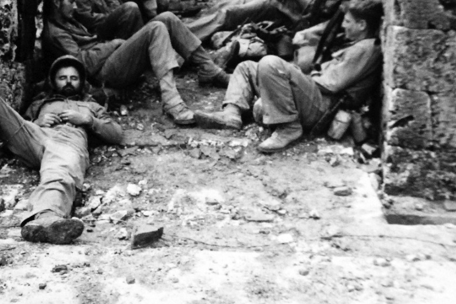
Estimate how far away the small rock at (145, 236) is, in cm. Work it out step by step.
Opposite edges: (130, 239), (163, 230)
Physical span ≈ 18.6 cm
Span in pixels = √((163 − 130)² + (239 − 230)²) = 34 px
Focal length ≈ 560 px
Distance = focal length × physical span / span in pixels = 560 × 18.6 / 34 = 306.4 cm
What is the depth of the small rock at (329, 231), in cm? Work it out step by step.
Opposite edges: (320, 234), (341, 229)
Physical span ≈ 12.3 cm
Span in pixels = √((341 − 320)² + (234 − 229)²) = 22 px
Distance = focal length × physical span / span in pixels = 560 × 12.3 / 22 = 313.1 cm
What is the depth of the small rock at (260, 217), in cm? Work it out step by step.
Opposite edges: (243, 216), (274, 216)
Physical span ≈ 19.0 cm
Span in pixels = 274 − 243 = 31 px
Distance = focal length × physical span / span in pixels = 560 × 19.0 / 31 = 343.2 cm
